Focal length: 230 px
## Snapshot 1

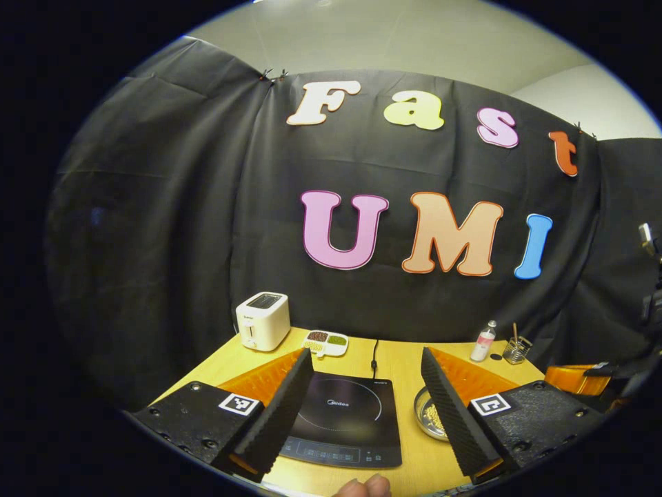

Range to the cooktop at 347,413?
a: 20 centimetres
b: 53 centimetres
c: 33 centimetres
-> c: 33 centimetres
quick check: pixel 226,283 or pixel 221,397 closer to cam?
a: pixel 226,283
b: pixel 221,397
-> b: pixel 221,397
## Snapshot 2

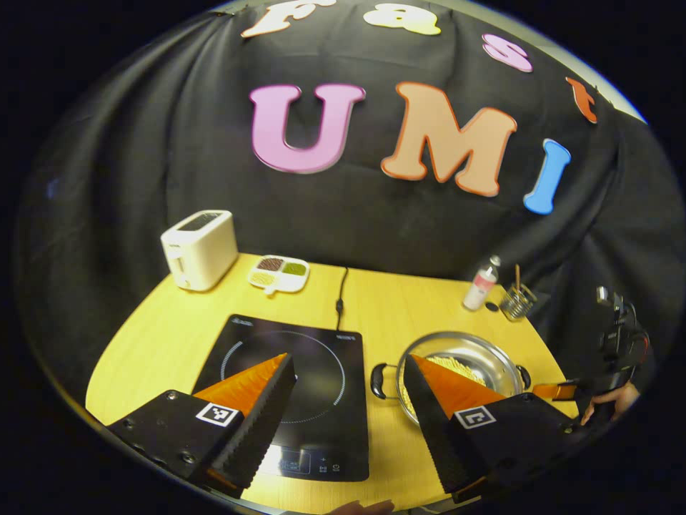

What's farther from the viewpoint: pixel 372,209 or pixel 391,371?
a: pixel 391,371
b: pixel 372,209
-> b: pixel 372,209
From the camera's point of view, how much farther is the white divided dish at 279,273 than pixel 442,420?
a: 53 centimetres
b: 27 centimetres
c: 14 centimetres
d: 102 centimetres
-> a: 53 centimetres
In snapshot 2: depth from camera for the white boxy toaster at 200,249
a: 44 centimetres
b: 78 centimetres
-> a: 44 centimetres
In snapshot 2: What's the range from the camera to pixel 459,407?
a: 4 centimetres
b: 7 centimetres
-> b: 7 centimetres
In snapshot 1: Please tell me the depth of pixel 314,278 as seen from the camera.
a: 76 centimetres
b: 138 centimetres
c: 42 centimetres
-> a: 76 centimetres
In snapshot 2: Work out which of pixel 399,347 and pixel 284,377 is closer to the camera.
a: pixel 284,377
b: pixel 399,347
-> a: pixel 284,377
